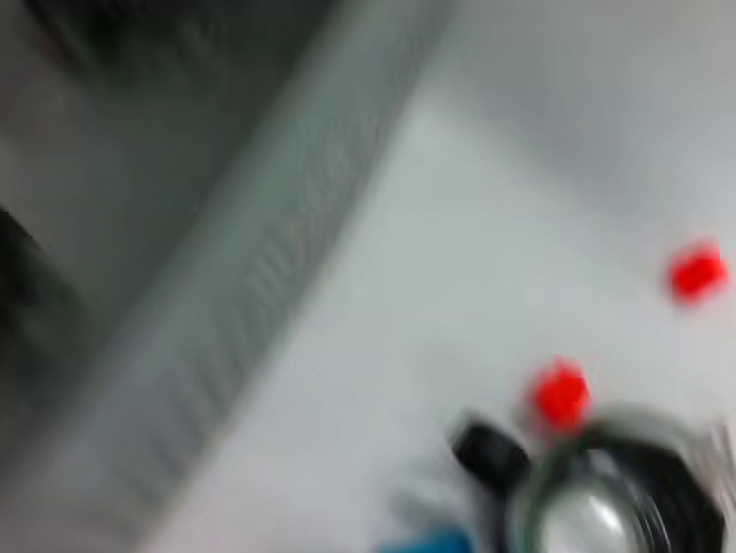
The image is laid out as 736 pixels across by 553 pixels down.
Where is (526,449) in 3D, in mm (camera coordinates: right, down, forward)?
(55, 61, 314)

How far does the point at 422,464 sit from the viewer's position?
310 mm

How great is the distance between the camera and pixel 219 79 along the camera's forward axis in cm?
33.8

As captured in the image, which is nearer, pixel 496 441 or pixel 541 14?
pixel 496 441

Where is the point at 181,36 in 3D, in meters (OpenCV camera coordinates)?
(-0.070, -0.090, 0.341)

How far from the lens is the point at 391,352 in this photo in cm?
32.0

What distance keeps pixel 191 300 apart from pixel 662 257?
0.20 meters

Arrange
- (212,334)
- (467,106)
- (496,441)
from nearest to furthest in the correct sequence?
(212,334)
(496,441)
(467,106)

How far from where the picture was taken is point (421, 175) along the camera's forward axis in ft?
1.11

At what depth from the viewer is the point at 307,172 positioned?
0.25 meters

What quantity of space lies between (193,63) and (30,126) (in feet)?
0.20

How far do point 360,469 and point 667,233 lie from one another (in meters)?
0.15

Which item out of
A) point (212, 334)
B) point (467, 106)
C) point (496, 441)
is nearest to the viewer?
point (212, 334)

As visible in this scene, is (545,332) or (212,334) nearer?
(212,334)

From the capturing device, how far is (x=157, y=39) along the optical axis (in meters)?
0.34

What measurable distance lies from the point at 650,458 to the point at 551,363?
46 millimetres

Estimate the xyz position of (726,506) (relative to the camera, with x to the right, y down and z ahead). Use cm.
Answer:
(12.7, 8.1, 31.9)

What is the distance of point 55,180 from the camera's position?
1.053 feet

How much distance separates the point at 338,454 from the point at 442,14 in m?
0.17

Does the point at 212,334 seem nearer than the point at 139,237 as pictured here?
Yes

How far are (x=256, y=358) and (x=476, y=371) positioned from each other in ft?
0.26

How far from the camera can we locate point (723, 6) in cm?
37.3

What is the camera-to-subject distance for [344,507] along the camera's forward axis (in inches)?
11.96
